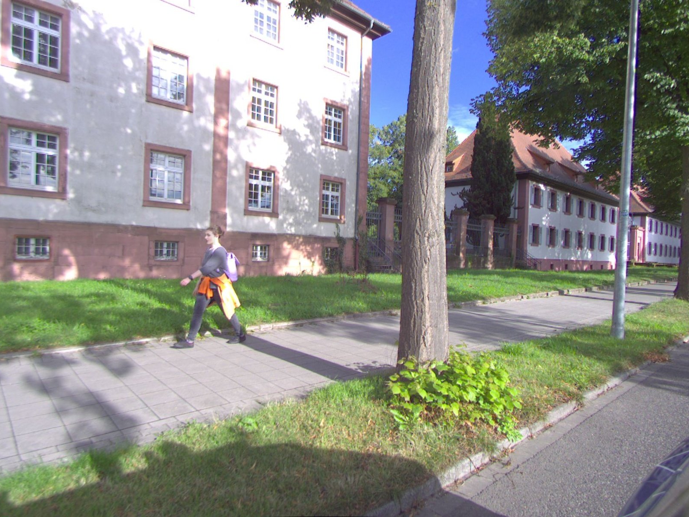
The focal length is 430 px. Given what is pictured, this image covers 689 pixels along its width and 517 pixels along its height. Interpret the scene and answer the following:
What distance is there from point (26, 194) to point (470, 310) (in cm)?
1215

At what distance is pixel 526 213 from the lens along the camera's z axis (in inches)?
1294

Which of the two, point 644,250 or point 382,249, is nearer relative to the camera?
point 382,249

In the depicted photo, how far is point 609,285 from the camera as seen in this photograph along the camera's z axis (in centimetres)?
1793

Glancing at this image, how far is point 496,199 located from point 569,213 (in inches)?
444

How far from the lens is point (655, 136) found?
1261cm

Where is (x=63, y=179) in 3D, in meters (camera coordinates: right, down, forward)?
(-8.23, -2.22, 12.14)

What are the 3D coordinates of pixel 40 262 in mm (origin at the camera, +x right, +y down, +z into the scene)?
(-8656, 113, 11817)

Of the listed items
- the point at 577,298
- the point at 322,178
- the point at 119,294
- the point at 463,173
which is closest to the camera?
the point at 119,294

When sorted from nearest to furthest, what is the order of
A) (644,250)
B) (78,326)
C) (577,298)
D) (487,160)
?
(78,326)
(577,298)
(487,160)
(644,250)

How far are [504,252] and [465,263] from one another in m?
8.67

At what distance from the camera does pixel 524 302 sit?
1173cm

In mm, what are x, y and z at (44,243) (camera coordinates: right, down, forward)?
(-8653, -425, 11950)

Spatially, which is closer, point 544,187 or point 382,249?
point 382,249

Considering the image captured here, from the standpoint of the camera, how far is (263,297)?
865 cm

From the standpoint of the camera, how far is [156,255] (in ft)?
46.4

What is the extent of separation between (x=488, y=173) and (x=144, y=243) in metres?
24.8

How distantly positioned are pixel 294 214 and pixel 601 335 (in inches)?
496

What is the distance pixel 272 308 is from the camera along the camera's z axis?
7.95m

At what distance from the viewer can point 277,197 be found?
56.7 feet

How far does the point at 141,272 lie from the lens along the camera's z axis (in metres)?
13.7

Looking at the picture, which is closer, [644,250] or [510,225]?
[510,225]

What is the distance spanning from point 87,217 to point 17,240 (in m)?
1.86
